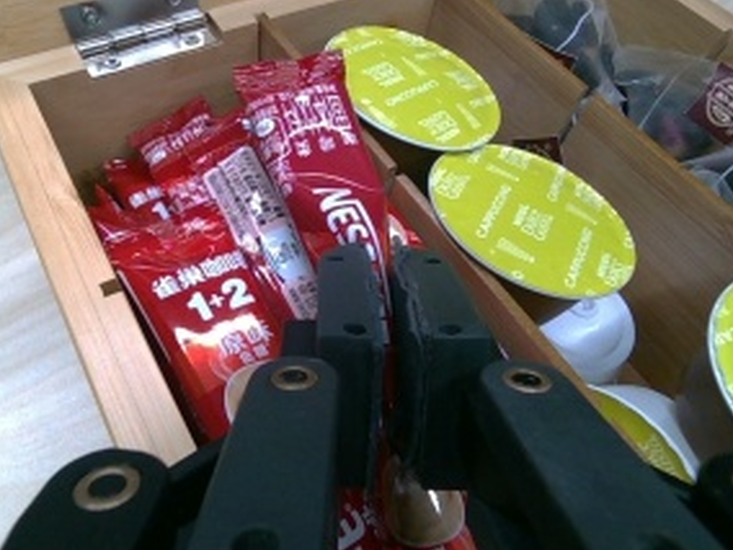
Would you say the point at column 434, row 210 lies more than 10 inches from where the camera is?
no
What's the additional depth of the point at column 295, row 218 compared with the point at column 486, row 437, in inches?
approximately 2.1 inches
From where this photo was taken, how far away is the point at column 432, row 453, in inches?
approximately 3.1 inches
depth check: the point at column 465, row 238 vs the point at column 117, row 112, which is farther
the point at column 117, row 112
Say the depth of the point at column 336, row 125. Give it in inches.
approximately 4.5 inches
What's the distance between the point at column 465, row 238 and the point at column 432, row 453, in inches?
approximately 2.3 inches
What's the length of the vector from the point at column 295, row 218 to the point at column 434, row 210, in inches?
approximately 1.3 inches
